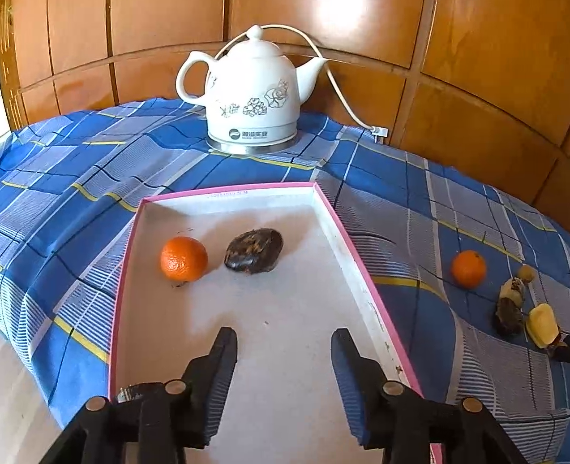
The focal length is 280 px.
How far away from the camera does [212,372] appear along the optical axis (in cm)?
7.9

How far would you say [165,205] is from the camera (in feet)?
0.875

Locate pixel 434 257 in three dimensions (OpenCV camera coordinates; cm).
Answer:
(17.0, 2.5, 27.9)

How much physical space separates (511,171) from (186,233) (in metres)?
0.635

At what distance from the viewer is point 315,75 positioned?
1.240ft

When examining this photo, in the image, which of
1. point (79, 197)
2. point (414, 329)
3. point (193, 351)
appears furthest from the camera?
point (79, 197)

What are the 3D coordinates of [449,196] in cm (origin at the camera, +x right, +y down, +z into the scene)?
(26.8, -6.5, 39.0)

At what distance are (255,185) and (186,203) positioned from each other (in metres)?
0.074

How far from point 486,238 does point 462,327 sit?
0.645 ft

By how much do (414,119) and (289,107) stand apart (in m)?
0.271

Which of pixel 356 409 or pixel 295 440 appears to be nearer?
pixel 356 409

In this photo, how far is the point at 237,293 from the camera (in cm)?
21.5

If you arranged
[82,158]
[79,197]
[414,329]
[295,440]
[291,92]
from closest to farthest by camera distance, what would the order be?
1. [295,440]
2. [414,329]
3. [79,197]
4. [291,92]
5. [82,158]

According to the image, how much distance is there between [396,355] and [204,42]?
66.5 cm

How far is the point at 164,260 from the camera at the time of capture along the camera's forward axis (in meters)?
0.197

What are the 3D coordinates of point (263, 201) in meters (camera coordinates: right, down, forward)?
(-0.023, -0.033, 0.293)

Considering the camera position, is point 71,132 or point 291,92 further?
point 71,132

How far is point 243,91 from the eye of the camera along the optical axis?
1.128ft

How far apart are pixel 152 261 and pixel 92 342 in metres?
0.093

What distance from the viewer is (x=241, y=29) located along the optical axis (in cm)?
46.1

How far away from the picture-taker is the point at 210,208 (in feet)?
0.929

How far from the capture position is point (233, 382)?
16.1 cm

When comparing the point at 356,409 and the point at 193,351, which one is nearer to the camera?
the point at 356,409
